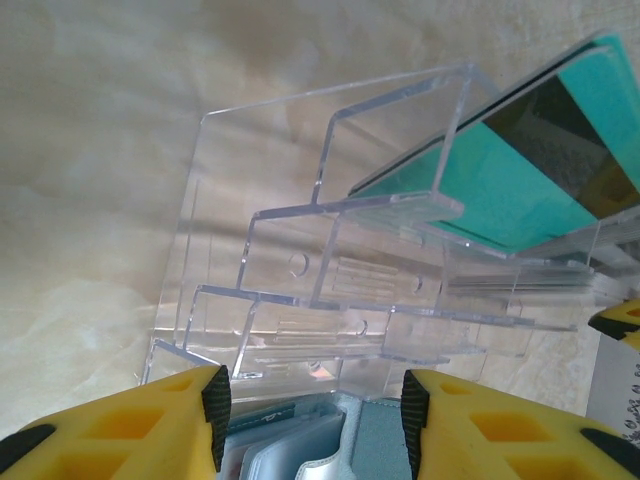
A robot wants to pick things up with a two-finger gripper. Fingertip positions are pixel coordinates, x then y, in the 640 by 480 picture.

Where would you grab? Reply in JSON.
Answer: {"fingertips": [[474, 121], [485, 44]]}

